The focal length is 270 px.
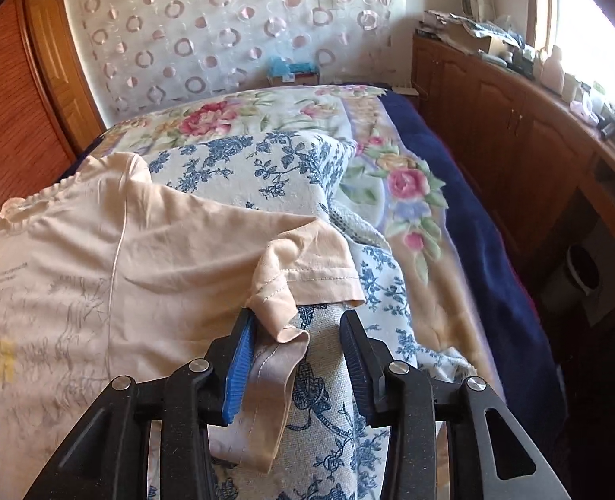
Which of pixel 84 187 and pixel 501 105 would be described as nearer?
pixel 84 187

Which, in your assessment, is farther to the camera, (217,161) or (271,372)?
(217,161)

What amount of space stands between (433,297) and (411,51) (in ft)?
6.115

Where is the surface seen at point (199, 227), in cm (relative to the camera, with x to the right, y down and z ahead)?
(-6.9, -1.5, 16.0)

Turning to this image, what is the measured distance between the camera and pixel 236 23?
4.014 ft

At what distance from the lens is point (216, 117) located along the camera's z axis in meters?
0.920

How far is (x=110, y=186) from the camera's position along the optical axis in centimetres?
19.7

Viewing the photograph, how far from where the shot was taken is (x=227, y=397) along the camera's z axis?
0.066m

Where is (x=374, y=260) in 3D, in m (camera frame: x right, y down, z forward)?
(0.107, 0.016, 0.413)

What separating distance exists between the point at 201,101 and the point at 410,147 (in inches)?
39.24

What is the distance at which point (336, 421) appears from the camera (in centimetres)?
9.8

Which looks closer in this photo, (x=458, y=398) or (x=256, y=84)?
(x=458, y=398)

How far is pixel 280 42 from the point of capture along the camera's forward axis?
1373 mm

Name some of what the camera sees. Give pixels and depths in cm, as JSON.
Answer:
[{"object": "blue-flowered bedcover", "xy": [261, 165], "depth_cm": 21.1}]

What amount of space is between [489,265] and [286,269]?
0.478 metres

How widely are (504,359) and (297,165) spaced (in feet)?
1.389

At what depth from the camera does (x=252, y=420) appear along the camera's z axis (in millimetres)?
99

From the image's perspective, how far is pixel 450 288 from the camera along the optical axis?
0.416 meters
